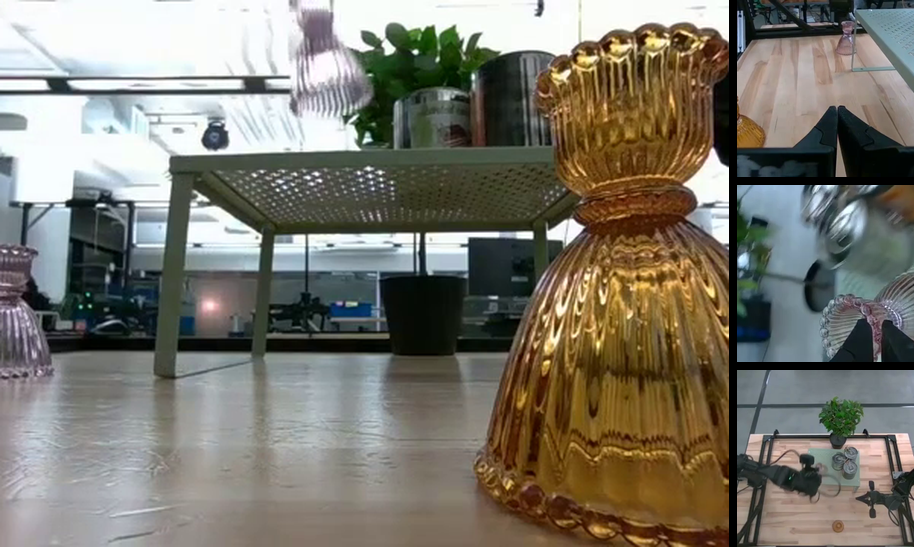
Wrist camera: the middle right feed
Out of point (878, 245) and point (847, 327), closest to the camera is point (847, 327).
The estimated distance from point (847, 327) to point (809, 213) is 0.195m.
The real-world distance between point (885, 262) and point (820, 196) is approximately 0.110m.
